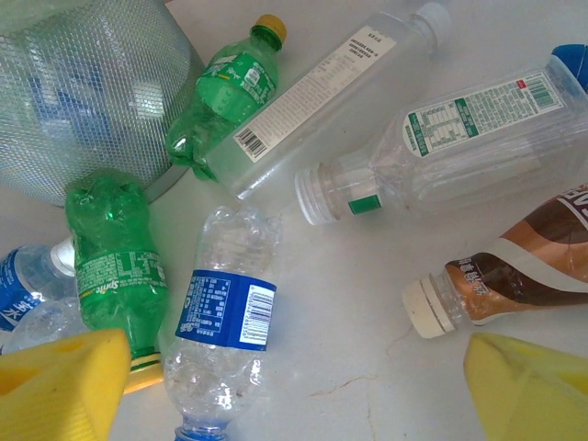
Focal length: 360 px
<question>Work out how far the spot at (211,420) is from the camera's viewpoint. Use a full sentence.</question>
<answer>The distance between the lens and the spot at (211,420) is 203 millimeters.</answer>
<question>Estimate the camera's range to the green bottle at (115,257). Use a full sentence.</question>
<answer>The z-distance from the camera to the green bottle at (115,257) is 254 millimeters.</answer>
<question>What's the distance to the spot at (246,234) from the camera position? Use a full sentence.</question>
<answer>The z-distance from the camera to the spot at (246,234) is 227 millimeters.</answer>
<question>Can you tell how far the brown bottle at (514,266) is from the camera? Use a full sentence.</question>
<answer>The estimated depth of the brown bottle at (514,266) from the camera is 172 millimeters.</answer>
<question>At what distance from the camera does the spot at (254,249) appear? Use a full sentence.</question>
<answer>By my estimate, the spot at (254,249) is 223 millimeters from the camera.</answer>
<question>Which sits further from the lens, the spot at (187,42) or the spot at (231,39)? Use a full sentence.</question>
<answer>Of the two, the spot at (231,39) and the spot at (187,42), the farther is the spot at (231,39).</answer>
